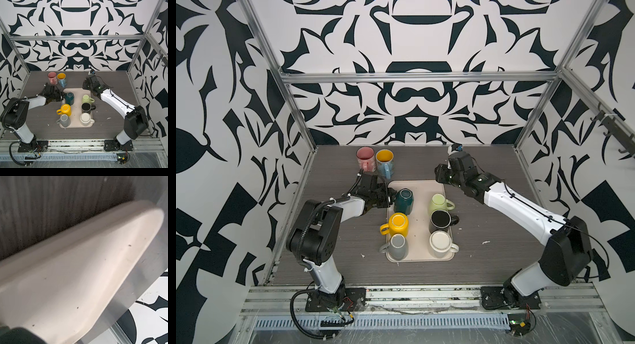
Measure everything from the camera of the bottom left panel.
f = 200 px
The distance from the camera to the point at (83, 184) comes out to 0.084 m.
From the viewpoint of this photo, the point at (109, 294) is 0.219 m away.
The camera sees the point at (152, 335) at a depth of 0.690 m.
